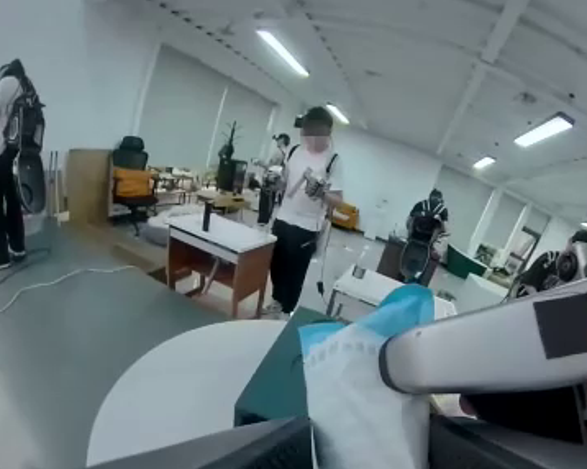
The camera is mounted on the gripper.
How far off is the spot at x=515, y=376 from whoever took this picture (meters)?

approximately 0.047 meters

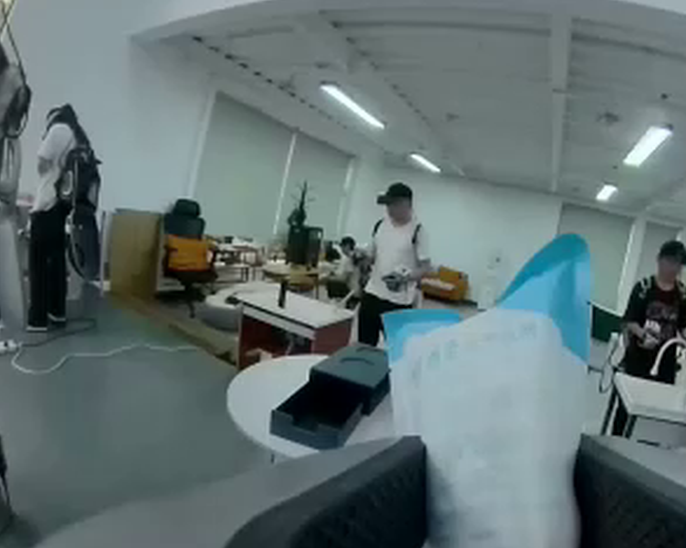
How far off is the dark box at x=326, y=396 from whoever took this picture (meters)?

approximately 0.851 meters

